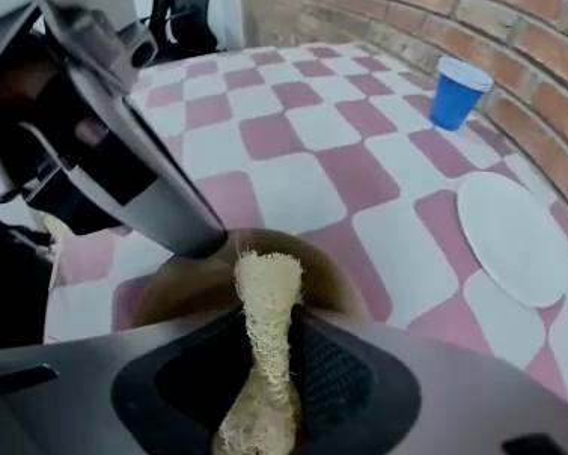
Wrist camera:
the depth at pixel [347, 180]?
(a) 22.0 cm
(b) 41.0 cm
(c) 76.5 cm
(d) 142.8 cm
(a)

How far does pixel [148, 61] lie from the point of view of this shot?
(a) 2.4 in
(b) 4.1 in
(b)

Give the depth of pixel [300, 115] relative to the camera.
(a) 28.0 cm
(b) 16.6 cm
(a)

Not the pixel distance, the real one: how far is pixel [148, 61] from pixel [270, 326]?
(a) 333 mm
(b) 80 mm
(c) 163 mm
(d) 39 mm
(c)

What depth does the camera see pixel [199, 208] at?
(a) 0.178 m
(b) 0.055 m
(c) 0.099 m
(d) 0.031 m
(c)

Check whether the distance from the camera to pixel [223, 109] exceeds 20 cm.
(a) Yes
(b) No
(a)

